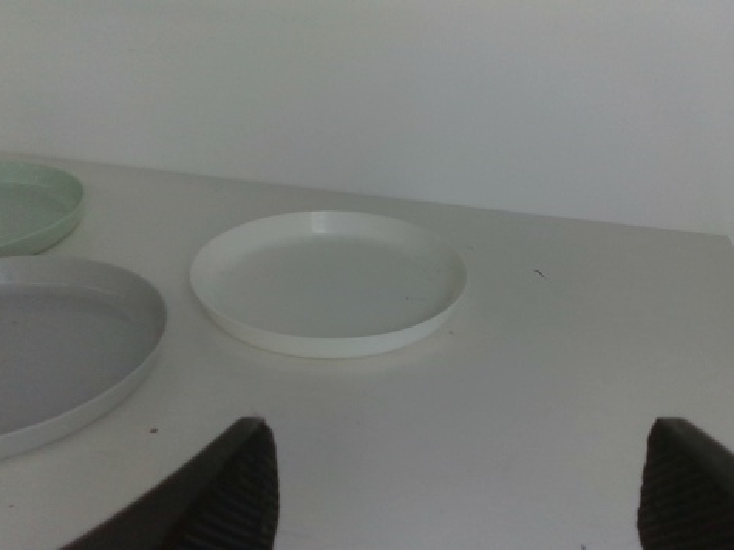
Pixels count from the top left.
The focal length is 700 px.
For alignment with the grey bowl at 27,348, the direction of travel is left.
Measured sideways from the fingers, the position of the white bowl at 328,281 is 7.9 cm to the left.
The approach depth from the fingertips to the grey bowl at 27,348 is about 26.2 cm.
